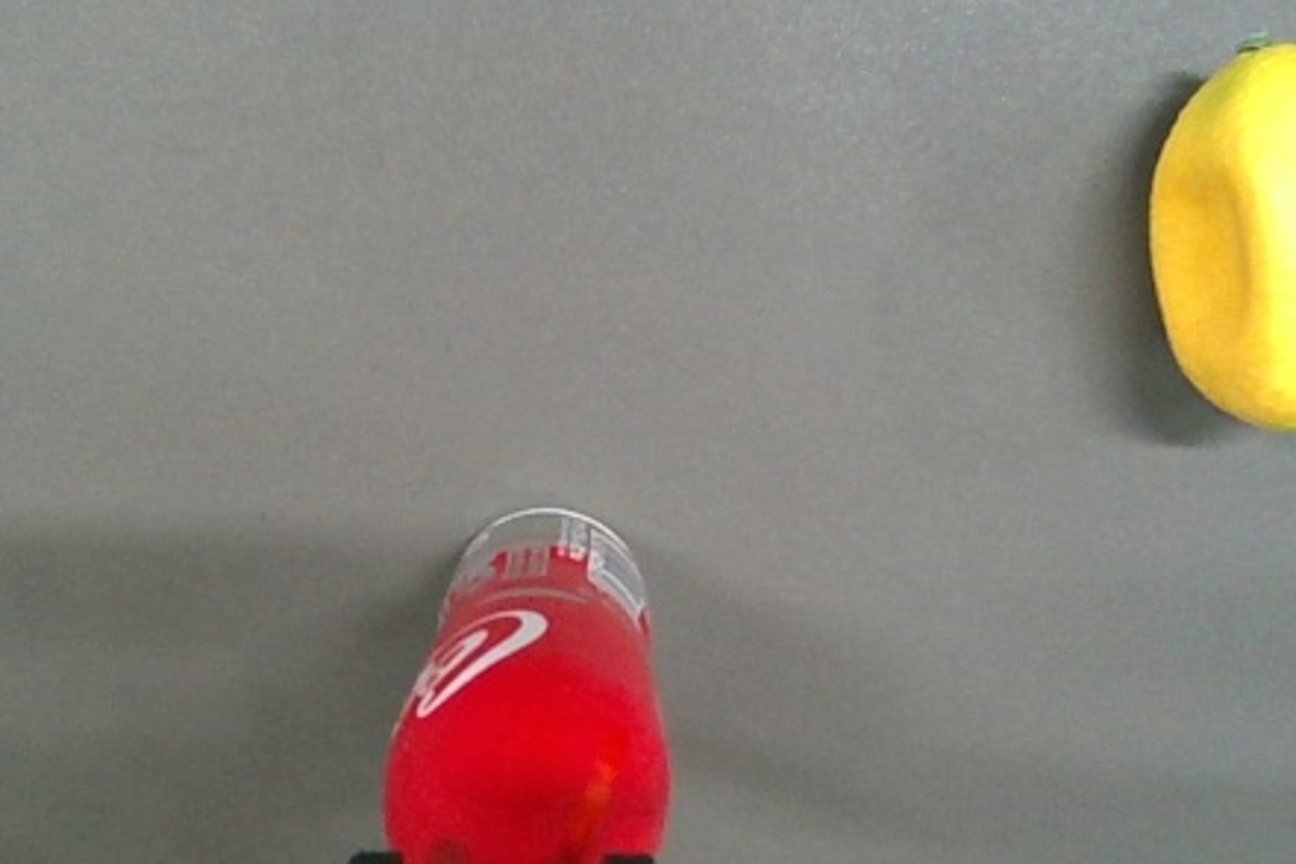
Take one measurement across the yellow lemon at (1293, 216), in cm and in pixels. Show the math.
Physical span ≈ 8.2 cm
Edge pixels: (1293, 45), (1293, 427)
Apparent span = 427 − 45 = 382 px
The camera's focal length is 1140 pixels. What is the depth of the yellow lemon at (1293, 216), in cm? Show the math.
Distance = focal length × physical span ÷ apparent span = 1140 × 8.2 ÷ 382 = 24.5 cm
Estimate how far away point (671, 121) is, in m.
0.274
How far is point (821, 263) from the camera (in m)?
0.282
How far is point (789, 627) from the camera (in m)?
0.306
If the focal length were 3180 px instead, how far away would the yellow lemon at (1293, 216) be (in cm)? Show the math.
Distance = focal length × physical span ÷ apparent span = 3180 × 8.2 ÷ 382 = 68.3 cm
